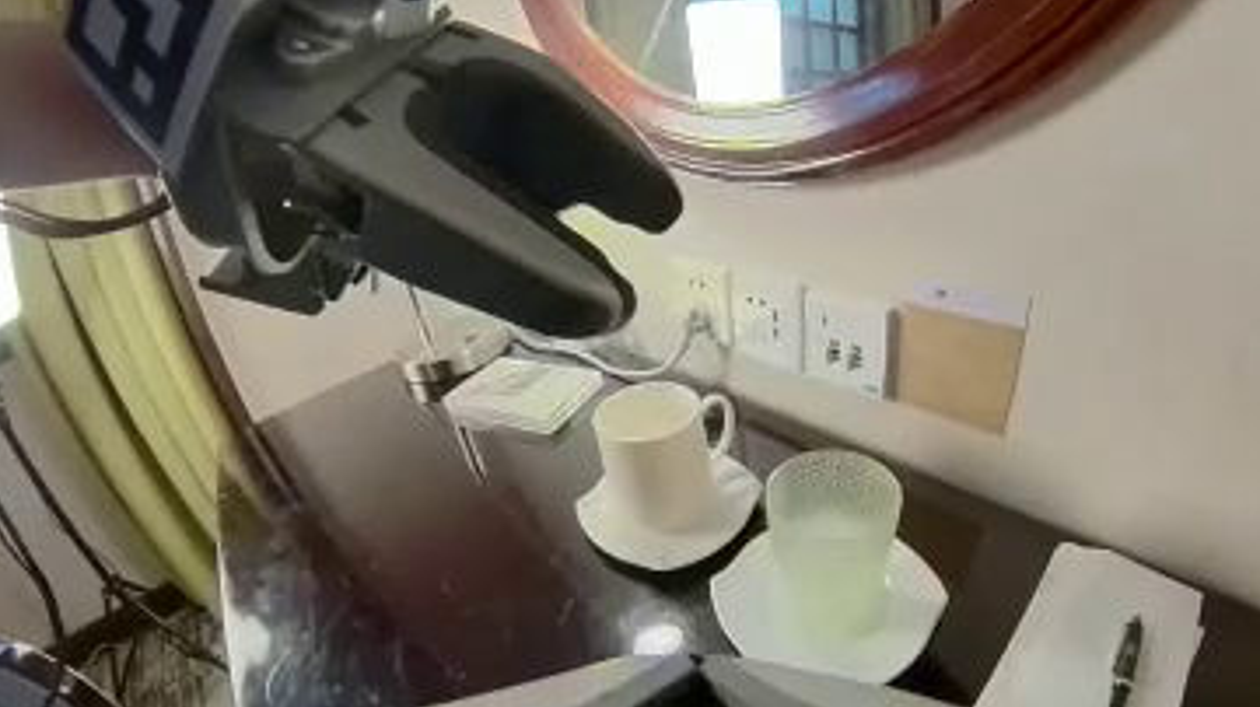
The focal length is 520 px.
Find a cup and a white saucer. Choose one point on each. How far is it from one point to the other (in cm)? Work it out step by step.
Cup: at (656, 446), depth ≈ 36.9 cm
White saucer: at (747, 589), depth ≈ 35.2 cm
Offset in the image plane ≈ 11.8 cm
Depth offset = 36.9 - 35.2 = 1.7 cm
Distance = √(offset in the image plane² + depth offset²) = √(11.8² + 1.7²) = 11.9 cm
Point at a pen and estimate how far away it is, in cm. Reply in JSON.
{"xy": [1128, 645], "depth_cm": 25.8}
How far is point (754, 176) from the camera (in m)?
0.45
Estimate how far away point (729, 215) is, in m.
0.52
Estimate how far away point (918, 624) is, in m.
0.30
